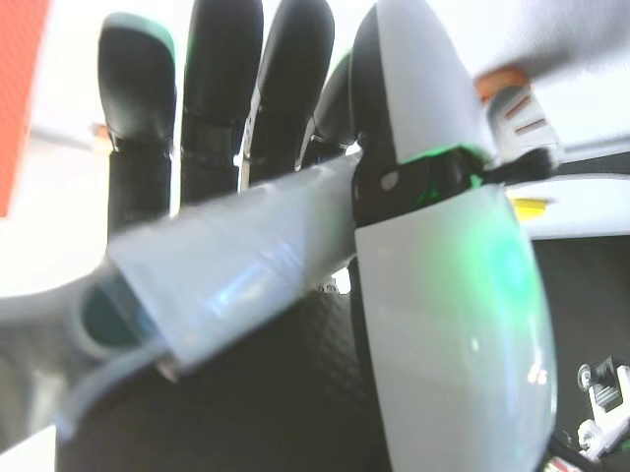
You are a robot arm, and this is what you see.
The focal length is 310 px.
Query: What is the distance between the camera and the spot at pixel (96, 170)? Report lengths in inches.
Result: 12.1 inches
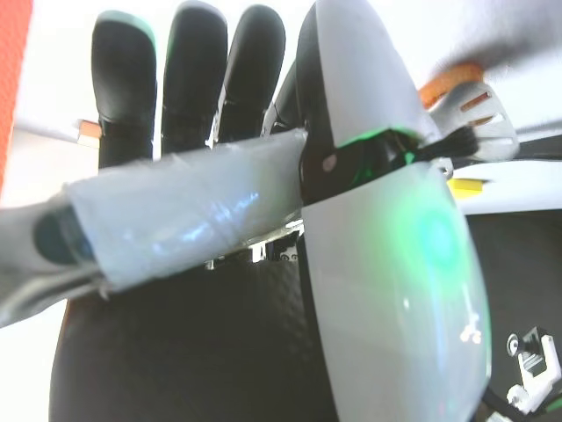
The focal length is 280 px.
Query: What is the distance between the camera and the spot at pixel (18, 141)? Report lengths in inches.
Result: 10.6 inches
